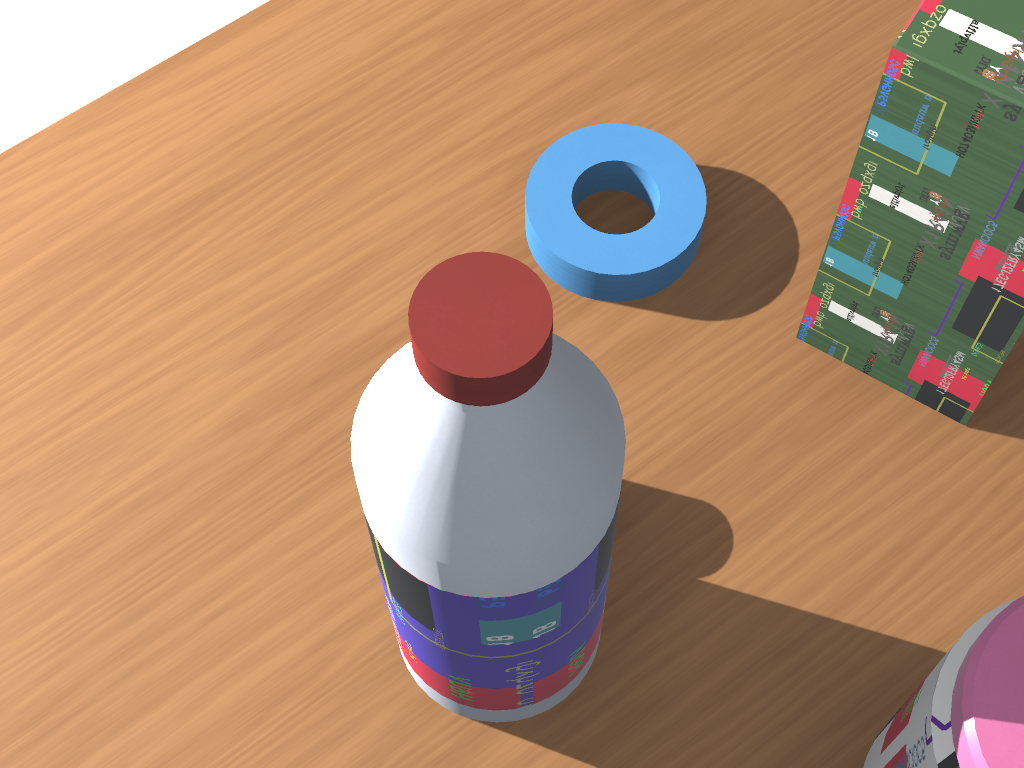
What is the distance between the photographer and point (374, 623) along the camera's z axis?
494 mm

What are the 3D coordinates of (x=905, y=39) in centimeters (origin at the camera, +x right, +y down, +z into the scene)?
(10.4, -9.1, 39.7)

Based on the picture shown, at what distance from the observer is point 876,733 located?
476 millimetres

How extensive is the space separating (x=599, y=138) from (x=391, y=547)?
23.9cm

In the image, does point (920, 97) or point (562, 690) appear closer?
point (920, 97)

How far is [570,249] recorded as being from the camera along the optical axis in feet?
1.758

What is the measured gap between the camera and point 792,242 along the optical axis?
55.9 centimetres

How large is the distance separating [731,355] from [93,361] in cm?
22.8

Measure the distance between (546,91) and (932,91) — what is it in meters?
0.217

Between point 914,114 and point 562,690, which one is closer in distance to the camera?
point 914,114

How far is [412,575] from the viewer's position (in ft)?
1.224

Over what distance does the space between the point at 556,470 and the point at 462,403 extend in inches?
1.41

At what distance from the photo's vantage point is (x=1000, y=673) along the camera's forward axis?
1.191ft

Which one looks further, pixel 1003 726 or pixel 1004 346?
pixel 1004 346

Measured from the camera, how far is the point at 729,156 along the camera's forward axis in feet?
1.891

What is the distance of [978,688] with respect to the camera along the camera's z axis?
14.22 inches

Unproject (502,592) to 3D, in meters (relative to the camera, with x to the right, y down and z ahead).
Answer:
(-0.002, 0.051, 0.367)
